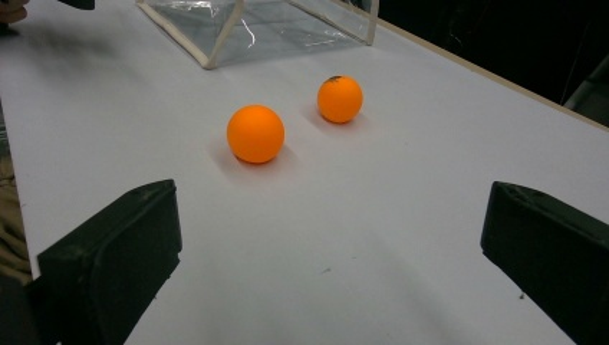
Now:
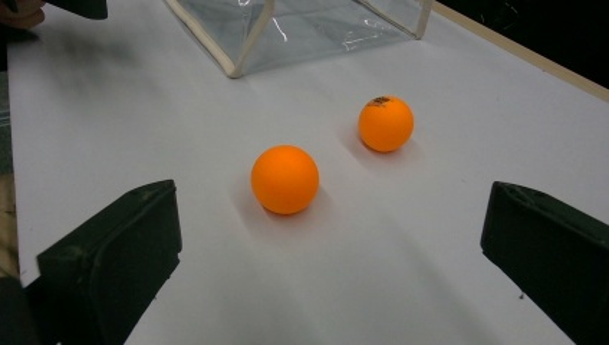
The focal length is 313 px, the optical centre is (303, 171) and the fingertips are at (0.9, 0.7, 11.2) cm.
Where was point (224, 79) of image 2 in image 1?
[200, 70]
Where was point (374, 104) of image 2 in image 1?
[329, 80]
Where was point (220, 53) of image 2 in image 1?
[195, 50]
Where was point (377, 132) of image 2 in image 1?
[332, 104]
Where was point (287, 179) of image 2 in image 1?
[257, 128]
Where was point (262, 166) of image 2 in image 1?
[236, 119]
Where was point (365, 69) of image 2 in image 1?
[324, 66]
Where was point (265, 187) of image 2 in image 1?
[238, 136]
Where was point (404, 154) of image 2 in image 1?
[356, 124]
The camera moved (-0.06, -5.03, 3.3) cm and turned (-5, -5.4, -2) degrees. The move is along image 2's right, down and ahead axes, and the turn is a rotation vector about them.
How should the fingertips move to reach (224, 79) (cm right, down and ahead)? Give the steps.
Same point in image 1: (200, 70)
Lens distortion: small
With the camera's turn undone = (200, 70) rotated by (5, 5.4, 2) degrees = (233, 39)
Shift in y = 39 - 79 = -40 px
Pixels from centre = 39 - 171 = -132 px
Depth = (focal length * move down - pixels from centre * move ahead) / shift = (313 * (-5.03) - (-132) * 3.3) / (-40) = (-1574.39 - (-435.6)) / (-40) = -1138.79 / (-40) = 28.5 cm
Right of the camera = (x - centre x) * depth / focal length = (224 - 303) * 28.5 / 313 = -7.2 cm
Down from the camera = (y - centre y) * depth / focal length = (79 - 171) * 28.5 / 313 = -8.4 cm
From the fingertips = (right, down, depth) - fingertips = (-7.2, -8.4, 28.5) - (0.9, 0.7, 11.2) = (-8.1, -9.1, 17.3) cm
Between the fingers? no
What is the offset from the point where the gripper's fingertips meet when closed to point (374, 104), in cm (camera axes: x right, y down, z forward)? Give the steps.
Same point in image 1: (329, 80)
Lens distortion: small
With the camera's turn undone = (329, 80) rotated by (5, 5.4, 2) degrees = (364, 50)
Shift in y = 50 - 104 = -54 px
Pixels from centre = 50 - 171 = -121 px
Depth = (focal length * move down - pixels from centre * move ahead) / shift = (313 * (-5.03) - (-121) * 3.3) / (-54) = (-1574.39 - (-399.3)) / (-54) = -1175.09 / (-54) = 21.8 cm
Right of the camera = (x - centre x) * depth / focal length = (374 - 303) * 21.8 / 313 = 4.9 cm
Down from the camera = (y - centre y) * depth / focal length = (104 - 171) * 21.8 / 313 = -4.7 cm
From the fingertips = (right, down, depth) - fingertips = (4.9, -4.7, 21.8) - (0.9, 0.7, 11.2) = (4.0, -5.4, 10.6) cm
Between the fingers? no
